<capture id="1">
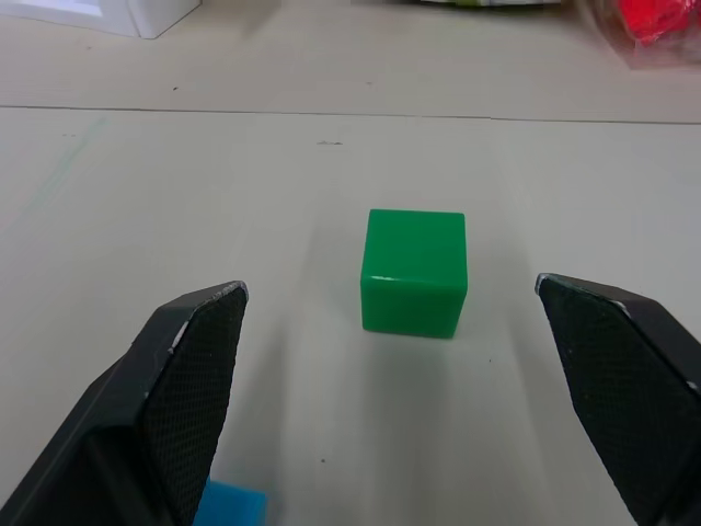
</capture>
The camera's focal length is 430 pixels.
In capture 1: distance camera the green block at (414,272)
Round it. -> 4 in
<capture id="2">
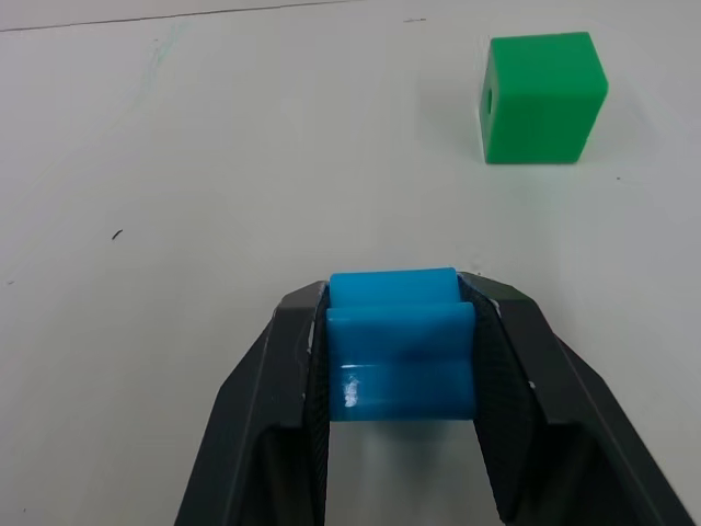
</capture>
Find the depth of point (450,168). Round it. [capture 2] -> 6 in
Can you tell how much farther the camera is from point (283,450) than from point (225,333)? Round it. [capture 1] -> 1 in
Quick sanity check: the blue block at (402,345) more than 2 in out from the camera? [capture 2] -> yep
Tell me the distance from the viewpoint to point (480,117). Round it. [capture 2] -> 6 in
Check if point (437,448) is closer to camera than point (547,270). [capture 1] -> yep
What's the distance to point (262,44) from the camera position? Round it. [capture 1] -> 11 in
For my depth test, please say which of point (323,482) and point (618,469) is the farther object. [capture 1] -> point (323,482)
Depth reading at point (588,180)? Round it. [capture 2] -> 5 in
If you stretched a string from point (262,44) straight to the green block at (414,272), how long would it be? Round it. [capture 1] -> 9 in
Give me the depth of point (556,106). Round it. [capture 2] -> 5 in
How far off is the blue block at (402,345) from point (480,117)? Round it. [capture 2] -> 4 in
